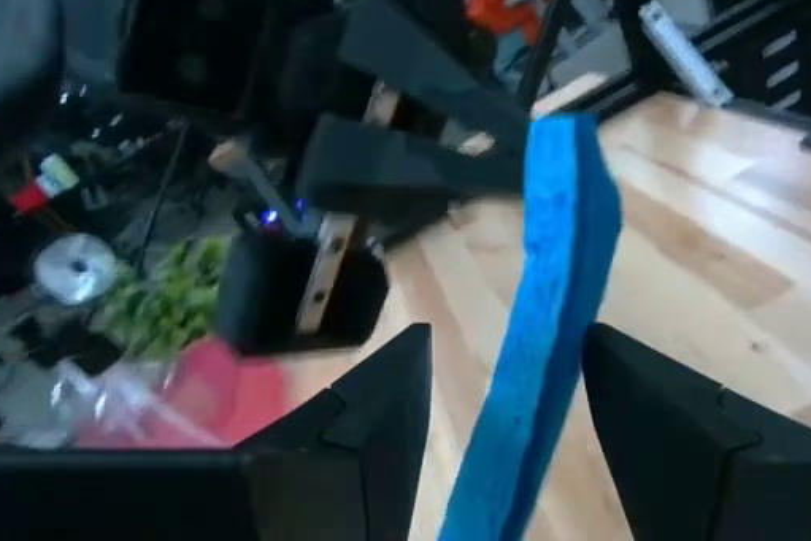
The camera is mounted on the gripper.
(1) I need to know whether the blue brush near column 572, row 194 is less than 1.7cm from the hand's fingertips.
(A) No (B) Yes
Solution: A
